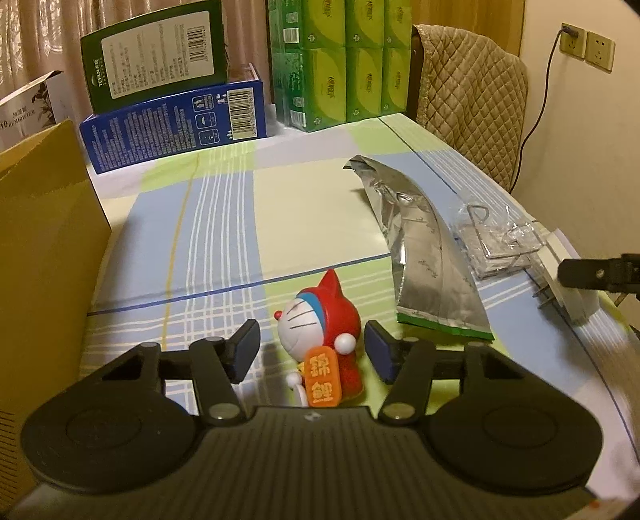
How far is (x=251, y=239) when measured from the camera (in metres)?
0.26

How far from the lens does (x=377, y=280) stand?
0.22 m

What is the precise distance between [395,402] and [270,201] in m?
0.26

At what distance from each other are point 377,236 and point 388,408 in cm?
20.8

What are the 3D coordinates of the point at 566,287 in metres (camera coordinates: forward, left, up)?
(0.156, -0.185, -0.025)

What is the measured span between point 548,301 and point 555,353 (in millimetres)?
51

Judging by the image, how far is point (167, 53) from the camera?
292mm

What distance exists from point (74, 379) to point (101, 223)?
16.2 cm

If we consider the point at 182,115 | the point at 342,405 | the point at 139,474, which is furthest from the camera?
the point at 182,115

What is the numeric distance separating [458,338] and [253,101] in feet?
1.24

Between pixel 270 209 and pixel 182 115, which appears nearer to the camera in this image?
pixel 270 209

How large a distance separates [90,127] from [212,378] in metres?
0.44

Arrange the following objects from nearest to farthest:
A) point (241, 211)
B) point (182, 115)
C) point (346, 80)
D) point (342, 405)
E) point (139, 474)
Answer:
point (139, 474), point (342, 405), point (241, 211), point (182, 115), point (346, 80)

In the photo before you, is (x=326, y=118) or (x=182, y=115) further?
(x=326, y=118)

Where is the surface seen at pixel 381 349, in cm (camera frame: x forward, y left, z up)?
(11.1, -2.7, -3.8)

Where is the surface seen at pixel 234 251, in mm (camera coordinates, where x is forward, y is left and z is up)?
(246, 66, 2)

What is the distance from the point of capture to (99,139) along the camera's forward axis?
0.34 metres

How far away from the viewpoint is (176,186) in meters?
0.33

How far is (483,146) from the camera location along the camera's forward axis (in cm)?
67.1

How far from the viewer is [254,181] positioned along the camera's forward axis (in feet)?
1.07

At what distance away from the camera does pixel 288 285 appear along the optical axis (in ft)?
0.72

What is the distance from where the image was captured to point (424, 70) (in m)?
0.51

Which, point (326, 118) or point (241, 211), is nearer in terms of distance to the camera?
point (241, 211)
